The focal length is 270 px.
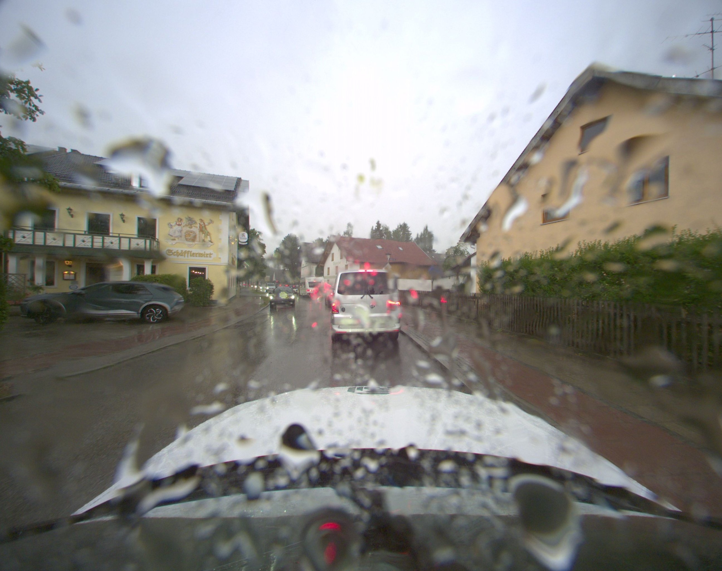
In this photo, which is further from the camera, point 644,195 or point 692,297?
point 644,195

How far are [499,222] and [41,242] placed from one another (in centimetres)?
2342

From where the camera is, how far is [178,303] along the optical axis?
11313mm

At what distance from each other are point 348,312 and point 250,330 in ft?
15.8

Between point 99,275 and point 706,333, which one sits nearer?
point 706,333

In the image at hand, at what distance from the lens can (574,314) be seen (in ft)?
18.4

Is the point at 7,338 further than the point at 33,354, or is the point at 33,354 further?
the point at 7,338

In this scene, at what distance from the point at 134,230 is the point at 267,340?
15.3 metres

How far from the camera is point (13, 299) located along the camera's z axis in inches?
293

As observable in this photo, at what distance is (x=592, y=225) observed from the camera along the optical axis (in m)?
9.43

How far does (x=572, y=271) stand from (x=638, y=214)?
505 cm

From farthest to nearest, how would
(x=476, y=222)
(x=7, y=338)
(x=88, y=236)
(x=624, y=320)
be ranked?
(x=88, y=236)
(x=476, y=222)
(x=7, y=338)
(x=624, y=320)

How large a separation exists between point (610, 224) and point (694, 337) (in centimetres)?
659

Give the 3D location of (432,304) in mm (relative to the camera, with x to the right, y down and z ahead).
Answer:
(3345, 1047, 13624)

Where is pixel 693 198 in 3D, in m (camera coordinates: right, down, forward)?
(8.79, -2.27, 7.25)

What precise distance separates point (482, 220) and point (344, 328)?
10433 millimetres

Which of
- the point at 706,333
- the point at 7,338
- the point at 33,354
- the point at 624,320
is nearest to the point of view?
the point at 706,333

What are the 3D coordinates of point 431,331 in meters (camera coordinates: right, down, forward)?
(1.94, 1.40, 8.02)

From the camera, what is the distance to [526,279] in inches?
282

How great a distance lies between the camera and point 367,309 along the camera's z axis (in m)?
6.80

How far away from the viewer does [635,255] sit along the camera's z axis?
4.59 m

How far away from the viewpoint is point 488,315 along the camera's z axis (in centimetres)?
899

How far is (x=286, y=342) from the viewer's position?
283 inches
